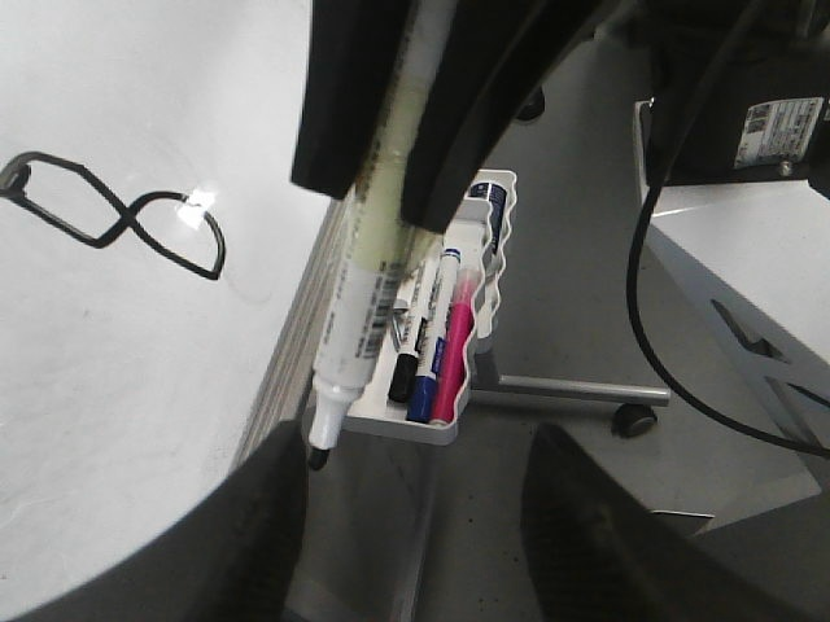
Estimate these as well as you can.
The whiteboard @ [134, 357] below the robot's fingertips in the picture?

no

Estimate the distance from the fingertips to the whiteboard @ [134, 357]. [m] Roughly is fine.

approx 0.16m

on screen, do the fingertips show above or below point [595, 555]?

above

